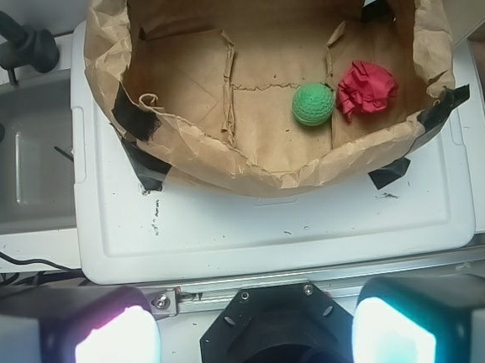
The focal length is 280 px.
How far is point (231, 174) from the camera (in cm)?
15.5
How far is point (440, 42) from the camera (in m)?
0.180
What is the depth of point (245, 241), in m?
0.277
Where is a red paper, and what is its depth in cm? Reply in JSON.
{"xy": [366, 87], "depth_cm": 24.4}
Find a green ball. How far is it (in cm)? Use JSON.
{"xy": [313, 104], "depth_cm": 25.0}
